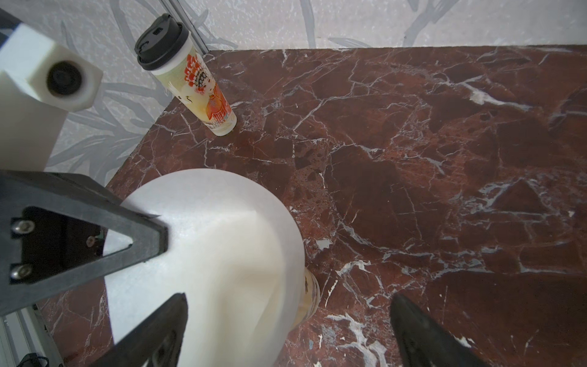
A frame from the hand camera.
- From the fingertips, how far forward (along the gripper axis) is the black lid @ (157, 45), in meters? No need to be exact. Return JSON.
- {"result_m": 0.28}
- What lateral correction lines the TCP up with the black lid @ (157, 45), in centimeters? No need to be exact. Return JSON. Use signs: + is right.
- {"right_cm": -19}
